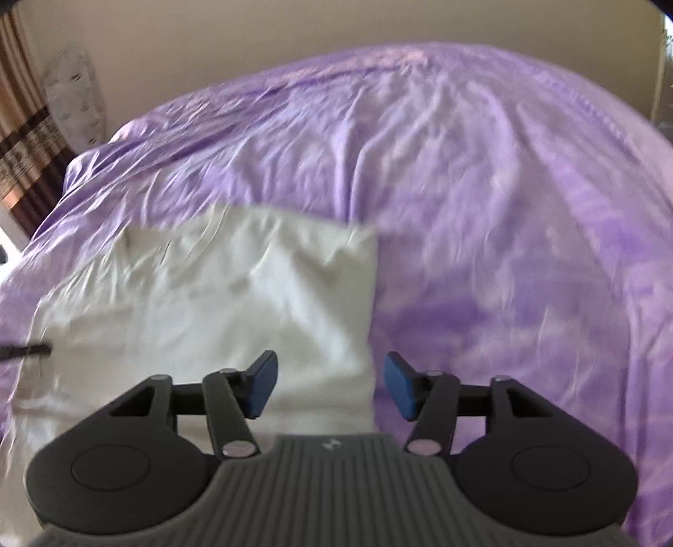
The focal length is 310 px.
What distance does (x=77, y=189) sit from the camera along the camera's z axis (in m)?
0.531

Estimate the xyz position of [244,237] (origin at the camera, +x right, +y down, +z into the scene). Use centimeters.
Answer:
(-10.0, -5.0, 34.2)

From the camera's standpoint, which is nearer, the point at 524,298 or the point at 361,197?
the point at 524,298

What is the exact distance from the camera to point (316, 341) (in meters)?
0.248

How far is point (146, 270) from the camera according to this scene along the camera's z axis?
352 millimetres

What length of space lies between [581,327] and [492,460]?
23.5 cm

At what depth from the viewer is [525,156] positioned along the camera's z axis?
31.9cm

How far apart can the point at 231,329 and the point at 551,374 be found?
0.895 ft

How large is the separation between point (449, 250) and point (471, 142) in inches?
7.66

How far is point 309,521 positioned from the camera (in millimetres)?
38

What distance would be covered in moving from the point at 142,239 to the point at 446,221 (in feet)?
1.318

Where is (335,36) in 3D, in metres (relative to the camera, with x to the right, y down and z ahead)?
(0.010, -1.236, 1.220)

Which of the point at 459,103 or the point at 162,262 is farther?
the point at 459,103

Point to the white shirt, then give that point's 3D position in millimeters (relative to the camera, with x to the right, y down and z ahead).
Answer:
(236, 295), at (-95, 13, 298)

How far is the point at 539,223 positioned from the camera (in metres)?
0.267

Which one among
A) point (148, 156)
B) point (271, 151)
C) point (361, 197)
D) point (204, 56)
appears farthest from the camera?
point (204, 56)

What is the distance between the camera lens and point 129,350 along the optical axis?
0.285 m

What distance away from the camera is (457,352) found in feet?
0.740
